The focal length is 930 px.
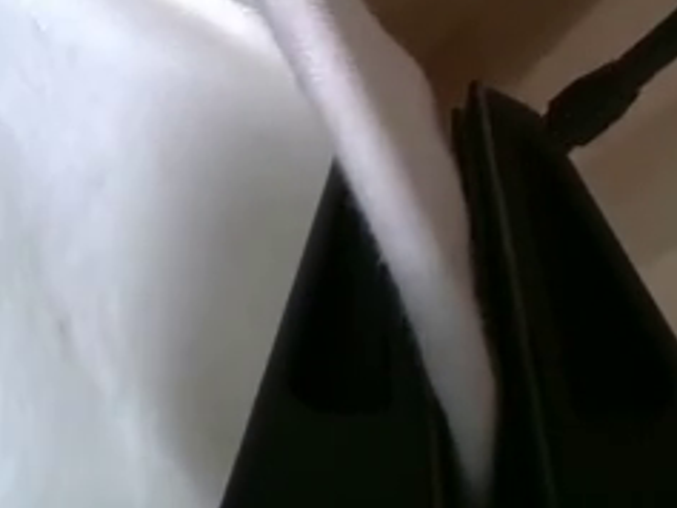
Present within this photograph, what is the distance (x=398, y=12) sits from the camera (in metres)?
0.963

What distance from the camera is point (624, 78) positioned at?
46.1 centimetres

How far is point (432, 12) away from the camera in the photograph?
92.6 centimetres

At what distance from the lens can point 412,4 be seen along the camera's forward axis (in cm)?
93.5
